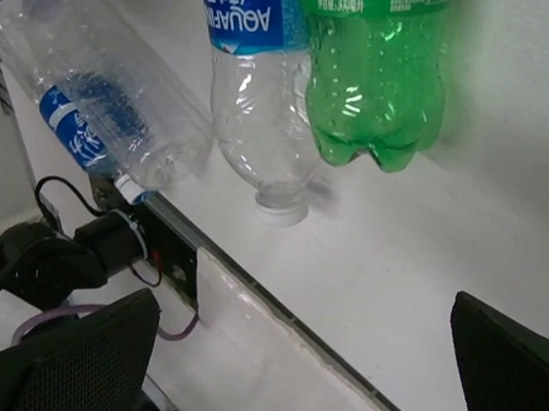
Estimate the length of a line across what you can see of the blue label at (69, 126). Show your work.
True span ~ 7.1 cm
Edges: (45, 95), (97, 163)
Span in pixels = sqrt((97 - 45)**2 + (163 - 95)**2) = 86 px
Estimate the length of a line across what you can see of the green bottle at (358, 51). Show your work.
True span ~ 5.2 cm
Edges: (311, 51), (439, 51)
Span in pixels = 439 - 311 = 128 px
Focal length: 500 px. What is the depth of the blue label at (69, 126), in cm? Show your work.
Distance = focal length * true span / span in pixels = 500 * 7.1 / 86 = 41.3 cm
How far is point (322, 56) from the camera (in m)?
0.198
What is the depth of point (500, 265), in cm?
25.6
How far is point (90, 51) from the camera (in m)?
0.423
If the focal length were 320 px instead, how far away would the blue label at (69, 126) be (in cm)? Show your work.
Distance = focal length * true span / span in pixels = 320 * 7.1 / 86 = 26.4 cm
